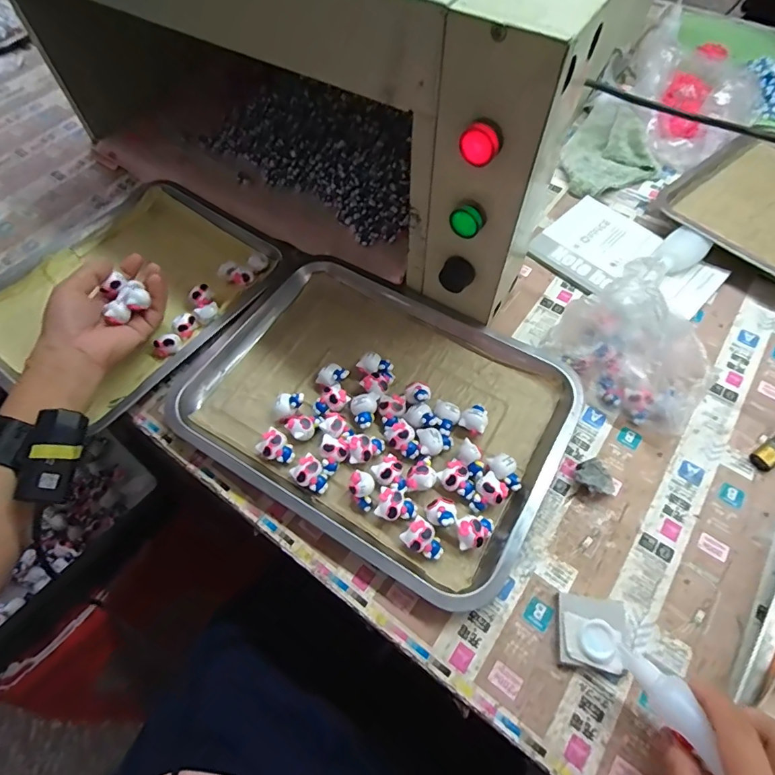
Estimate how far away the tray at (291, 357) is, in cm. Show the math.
Opposite edges: (180, 375), (518, 555)
Real span ≈ 37.1 cm
Apparent span = √((518 - 180)² + (555 - 375)²) = 383 px
Focal length ≈ 450 px
Distance = focal length · real span / apparent span = 450 · 37.1 / 383 = 43.6 cm
